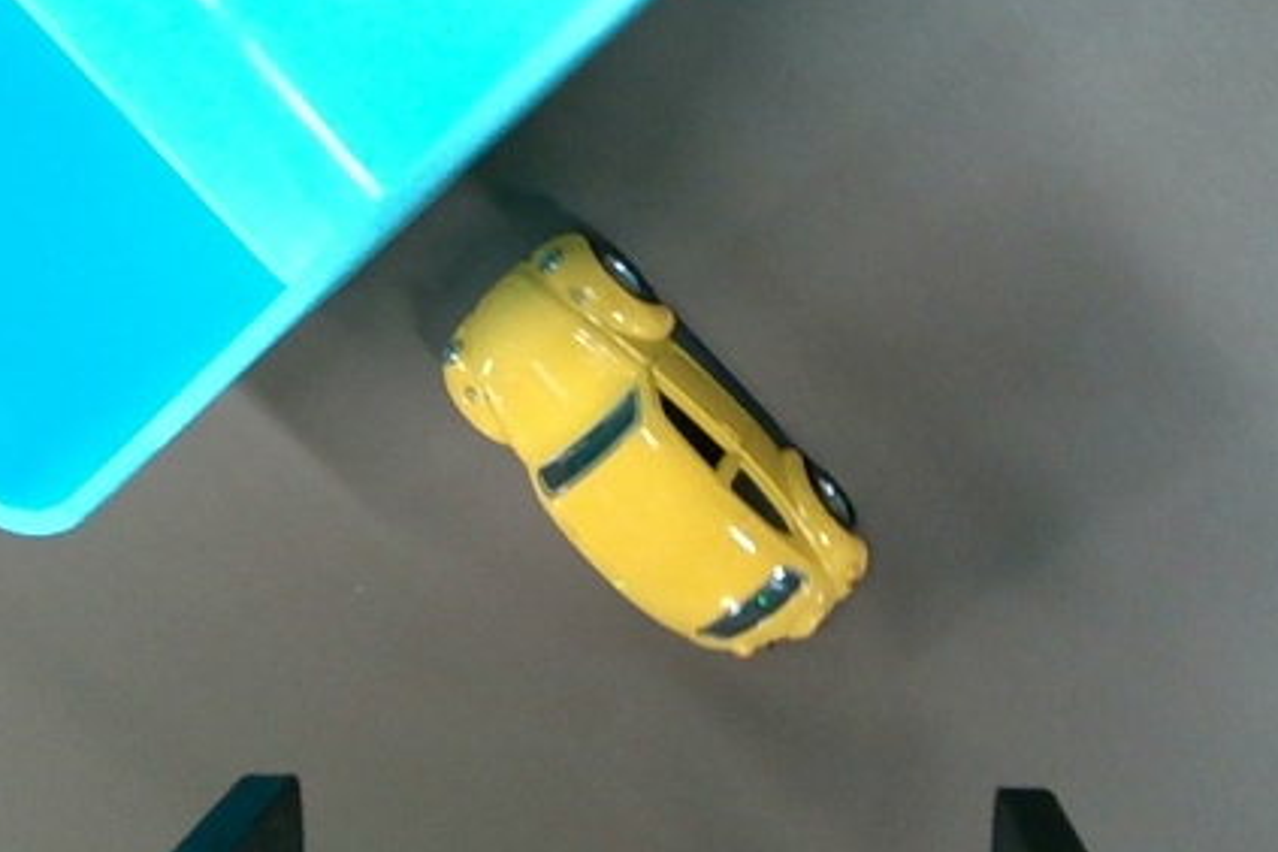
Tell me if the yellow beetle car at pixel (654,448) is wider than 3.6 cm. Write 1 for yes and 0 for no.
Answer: 1
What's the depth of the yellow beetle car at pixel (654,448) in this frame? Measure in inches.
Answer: 9.6 in
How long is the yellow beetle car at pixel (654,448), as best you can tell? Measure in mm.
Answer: 104 mm
